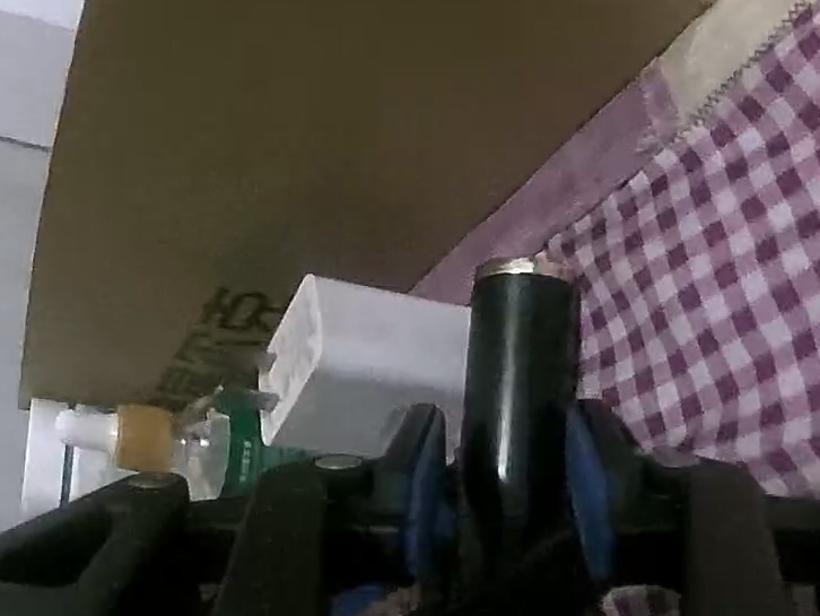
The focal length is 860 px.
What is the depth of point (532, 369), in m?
0.136
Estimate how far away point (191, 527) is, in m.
0.086
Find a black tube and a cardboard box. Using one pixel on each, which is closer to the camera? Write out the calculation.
Black tube: at (522, 306), depth ≈ 13.9 cm
Cardboard box: at (340, 32), depth ≈ 17.9 cm
Compare the depths: 13.9 < 17.9
Answer: black tube
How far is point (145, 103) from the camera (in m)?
0.191
